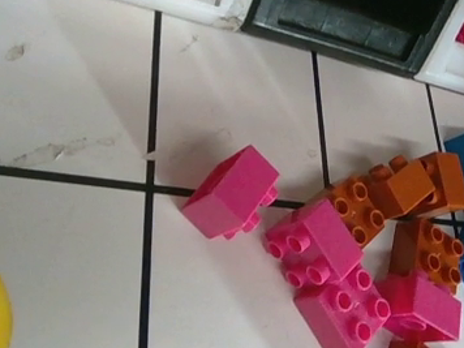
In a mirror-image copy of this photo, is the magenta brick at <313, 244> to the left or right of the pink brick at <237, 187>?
Left
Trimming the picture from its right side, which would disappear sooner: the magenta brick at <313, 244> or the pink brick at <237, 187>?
The magenta brick
